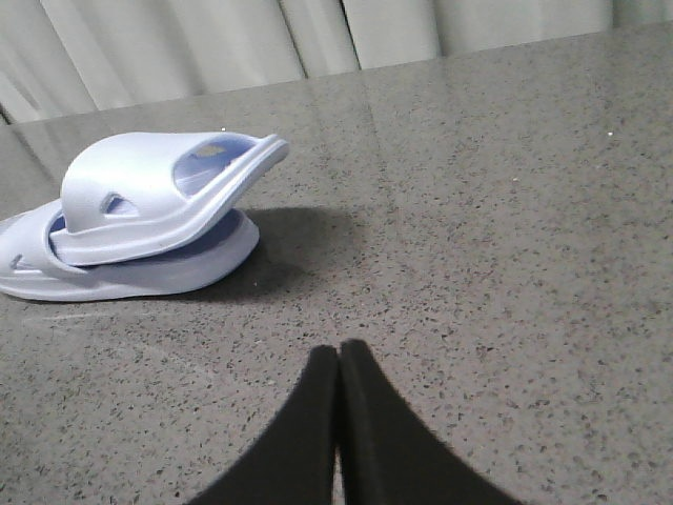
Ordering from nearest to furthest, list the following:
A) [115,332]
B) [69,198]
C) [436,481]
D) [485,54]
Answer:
[436,481], [69,198], [115,332], [485,54]

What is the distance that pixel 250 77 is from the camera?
680 mm

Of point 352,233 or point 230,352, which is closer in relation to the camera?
point 230,352

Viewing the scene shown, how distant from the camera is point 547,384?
0.216 meters

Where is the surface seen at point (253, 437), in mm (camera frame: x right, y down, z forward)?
(-39, 89, 236)

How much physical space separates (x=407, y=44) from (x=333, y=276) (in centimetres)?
36.4

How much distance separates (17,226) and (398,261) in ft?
0.953

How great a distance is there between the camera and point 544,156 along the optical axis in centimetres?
35.3

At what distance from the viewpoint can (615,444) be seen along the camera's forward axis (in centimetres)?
18.9

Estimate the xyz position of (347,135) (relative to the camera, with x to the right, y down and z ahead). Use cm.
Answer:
(0.6, -9.8, 47.3)

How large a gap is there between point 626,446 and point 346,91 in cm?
45.8

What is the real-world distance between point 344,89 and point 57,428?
0.426 meters

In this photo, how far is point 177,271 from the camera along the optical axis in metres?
0.326

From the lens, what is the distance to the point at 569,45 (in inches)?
19.42

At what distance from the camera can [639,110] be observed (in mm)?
365

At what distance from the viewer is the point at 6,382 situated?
0.320 metres

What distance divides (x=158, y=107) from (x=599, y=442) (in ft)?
2.257

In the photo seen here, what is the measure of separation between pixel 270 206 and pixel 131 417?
19.0cm

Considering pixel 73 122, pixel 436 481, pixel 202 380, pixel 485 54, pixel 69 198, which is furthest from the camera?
pixel 73 122

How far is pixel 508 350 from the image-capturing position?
0.768 ft

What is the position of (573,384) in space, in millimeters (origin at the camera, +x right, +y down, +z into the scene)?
(95, 58, 212)

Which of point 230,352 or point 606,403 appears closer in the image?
point 606,403

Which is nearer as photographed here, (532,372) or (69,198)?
(532,372)
